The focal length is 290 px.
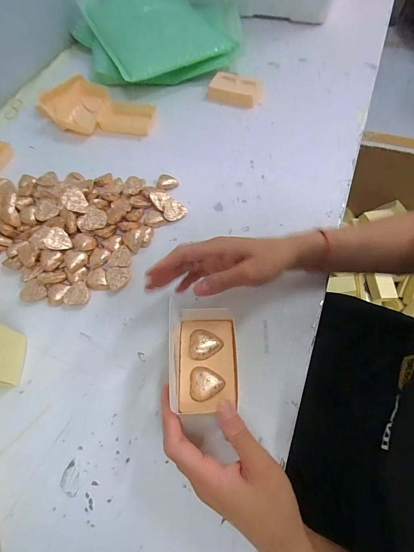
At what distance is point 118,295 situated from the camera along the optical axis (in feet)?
1.241

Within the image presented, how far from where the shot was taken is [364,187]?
3.222 ft

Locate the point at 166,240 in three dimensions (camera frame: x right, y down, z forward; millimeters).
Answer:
(-58, -52, 423)

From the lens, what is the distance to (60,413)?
0.317 metres

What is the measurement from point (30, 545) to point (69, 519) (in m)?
0.040

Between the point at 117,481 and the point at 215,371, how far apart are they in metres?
0.140

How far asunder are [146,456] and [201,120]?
0.537 metres

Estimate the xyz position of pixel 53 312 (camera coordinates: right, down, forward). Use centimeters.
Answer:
(-19.7, 4.7, 37.8)

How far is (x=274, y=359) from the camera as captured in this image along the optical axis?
1.090ft

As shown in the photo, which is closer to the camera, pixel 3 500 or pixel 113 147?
pixel 3 500

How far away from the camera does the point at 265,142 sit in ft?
1.687

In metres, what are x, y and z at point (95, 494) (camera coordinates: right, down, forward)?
(-0.106, 0.208, 0.281)

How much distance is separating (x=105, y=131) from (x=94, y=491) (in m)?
0.556

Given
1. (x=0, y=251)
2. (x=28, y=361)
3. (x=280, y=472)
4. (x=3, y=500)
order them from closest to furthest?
(x=280, y=472) → (x=3, y=500) → (x=28, y=361) → (x=0, y=251)

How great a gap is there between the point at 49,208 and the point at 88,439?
321 millimetres

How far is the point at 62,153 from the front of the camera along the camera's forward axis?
539 mm

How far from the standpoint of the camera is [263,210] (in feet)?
1.429

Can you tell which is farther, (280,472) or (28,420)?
(28,420)

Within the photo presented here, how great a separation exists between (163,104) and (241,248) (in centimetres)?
43.5

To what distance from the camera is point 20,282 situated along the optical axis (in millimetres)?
396

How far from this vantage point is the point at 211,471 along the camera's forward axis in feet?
0.737

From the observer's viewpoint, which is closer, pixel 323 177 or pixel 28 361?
pixel 28 361

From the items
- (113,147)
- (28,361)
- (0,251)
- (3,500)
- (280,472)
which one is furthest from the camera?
(113,147)
